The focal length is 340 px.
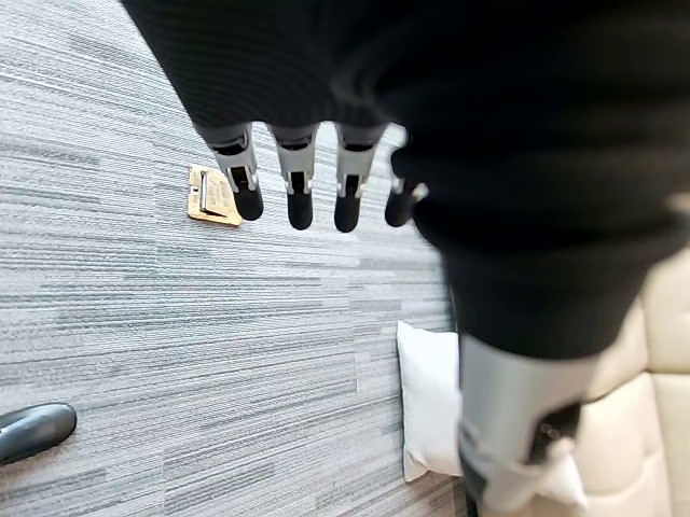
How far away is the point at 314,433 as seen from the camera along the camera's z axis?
75.4 cm

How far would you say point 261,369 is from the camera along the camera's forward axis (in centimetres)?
69.5

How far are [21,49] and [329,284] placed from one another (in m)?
0.664

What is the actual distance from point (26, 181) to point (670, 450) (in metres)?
1.833

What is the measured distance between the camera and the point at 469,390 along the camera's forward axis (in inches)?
2.55

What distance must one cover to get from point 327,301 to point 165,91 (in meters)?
0.528

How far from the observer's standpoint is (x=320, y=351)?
78.6 centimetres

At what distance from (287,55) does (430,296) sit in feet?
3.355

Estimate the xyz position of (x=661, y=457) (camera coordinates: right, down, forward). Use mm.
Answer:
(976, 568, 1059)

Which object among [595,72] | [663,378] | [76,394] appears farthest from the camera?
[663,378]

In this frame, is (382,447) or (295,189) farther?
(382,447)

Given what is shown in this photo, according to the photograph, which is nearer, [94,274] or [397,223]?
[397,223]

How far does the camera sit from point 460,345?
64 millimetres

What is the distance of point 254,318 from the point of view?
698 mm

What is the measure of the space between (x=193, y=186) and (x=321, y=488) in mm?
691

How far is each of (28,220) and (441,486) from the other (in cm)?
112.7

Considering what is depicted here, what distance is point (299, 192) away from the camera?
0.532 feet

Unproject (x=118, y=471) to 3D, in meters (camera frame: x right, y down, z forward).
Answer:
(-0.372, 0.306, 0.534)

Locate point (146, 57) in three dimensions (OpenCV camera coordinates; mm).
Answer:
(-376, -402, 613)

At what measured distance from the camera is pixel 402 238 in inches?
39.28

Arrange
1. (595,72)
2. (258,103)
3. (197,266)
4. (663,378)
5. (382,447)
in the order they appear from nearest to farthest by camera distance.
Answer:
(595,72) < (258,103) < (197,266) < (382,447) < (663,378)

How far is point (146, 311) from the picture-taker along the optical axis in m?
0.580
